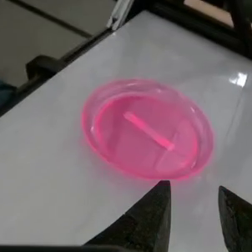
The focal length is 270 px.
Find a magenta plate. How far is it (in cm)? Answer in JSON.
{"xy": [146, 142], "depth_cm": 30.6}
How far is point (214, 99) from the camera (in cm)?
39.9
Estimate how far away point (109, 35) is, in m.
0.432
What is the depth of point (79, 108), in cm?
31.3
